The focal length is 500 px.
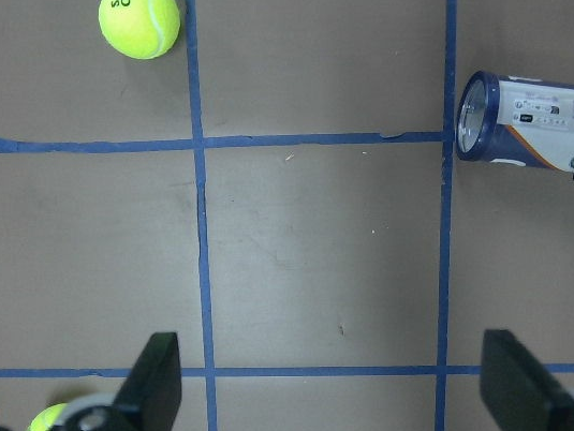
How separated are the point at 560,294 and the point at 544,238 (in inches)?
2.38

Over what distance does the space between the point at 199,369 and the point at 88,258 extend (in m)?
0.160

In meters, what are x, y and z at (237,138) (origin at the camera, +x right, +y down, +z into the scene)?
(-0.047, -0.074, 0.484)

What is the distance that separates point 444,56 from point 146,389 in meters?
0.437

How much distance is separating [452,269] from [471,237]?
0.037m

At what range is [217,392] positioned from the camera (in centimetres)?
52.7

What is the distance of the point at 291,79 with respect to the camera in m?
0.474

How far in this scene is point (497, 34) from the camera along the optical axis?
1.511 feet

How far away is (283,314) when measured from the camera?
1.677 ft

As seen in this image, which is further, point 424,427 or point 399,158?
point 424,427

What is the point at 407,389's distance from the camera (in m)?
0.519

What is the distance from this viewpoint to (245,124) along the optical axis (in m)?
0.482

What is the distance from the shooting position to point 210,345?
1.704 feet

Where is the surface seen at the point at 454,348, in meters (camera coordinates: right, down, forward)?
(0.171, 0.137, 0.510)

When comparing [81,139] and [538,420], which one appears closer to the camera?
[538,420]

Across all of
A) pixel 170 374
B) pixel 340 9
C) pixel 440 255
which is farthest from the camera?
pixel 440 255

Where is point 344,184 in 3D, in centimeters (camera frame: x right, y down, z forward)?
(5.6, -3.0, 48.8)

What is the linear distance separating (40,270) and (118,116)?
178mm

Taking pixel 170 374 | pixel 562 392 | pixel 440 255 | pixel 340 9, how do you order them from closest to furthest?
pixel 562 392 < pixel 170 374 < pixel 340 9 < pixel 440 255

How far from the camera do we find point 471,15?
0.459 m

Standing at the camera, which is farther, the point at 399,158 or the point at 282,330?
the point at 282,330

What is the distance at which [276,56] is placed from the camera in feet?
1.545
